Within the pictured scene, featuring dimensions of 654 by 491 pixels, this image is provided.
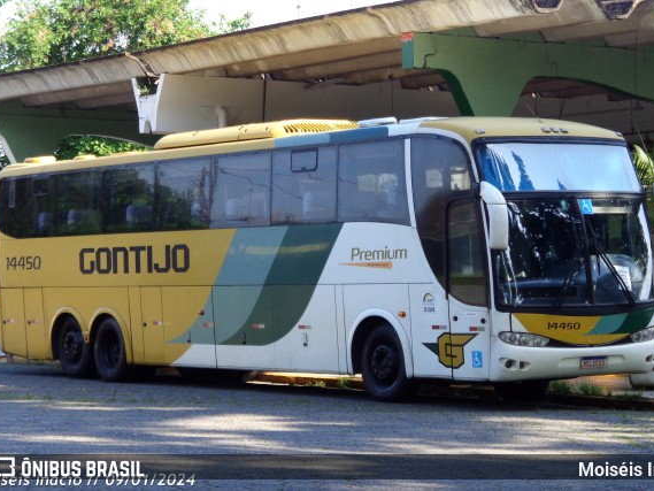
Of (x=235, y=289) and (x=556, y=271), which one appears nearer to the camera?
(x=556, y=271)

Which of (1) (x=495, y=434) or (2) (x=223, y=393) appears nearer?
(1) (x=495, y=434)

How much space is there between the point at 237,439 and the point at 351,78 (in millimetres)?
15960

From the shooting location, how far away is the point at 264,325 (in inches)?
794

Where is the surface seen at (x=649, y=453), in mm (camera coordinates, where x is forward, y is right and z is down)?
(12433, 2762, 1779)

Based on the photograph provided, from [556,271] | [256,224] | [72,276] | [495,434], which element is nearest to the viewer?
[495,434]

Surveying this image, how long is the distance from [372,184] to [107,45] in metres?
36.5

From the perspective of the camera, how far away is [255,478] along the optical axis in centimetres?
1082

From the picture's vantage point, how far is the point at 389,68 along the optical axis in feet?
88.7

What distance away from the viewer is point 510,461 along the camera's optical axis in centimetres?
1190

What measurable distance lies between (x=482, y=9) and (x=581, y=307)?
4.55m

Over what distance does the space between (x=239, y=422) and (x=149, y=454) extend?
122 inches

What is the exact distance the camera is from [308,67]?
26675mm

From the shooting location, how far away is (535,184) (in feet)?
55.8

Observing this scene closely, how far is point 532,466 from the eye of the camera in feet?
38.1

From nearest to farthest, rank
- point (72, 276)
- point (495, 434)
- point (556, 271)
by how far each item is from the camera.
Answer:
1. point (495, 434)
2. point (556, 271)
3. point (72, 276)

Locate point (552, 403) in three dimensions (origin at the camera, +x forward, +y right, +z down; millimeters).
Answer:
(18698, 2896, 2024)

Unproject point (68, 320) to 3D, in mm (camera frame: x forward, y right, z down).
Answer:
(24252, -4302, 1243)

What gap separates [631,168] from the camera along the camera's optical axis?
17863mm

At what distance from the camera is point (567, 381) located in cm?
2021

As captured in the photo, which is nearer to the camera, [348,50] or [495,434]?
[495,434]

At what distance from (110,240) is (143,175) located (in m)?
1.26

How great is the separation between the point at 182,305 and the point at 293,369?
2786mm
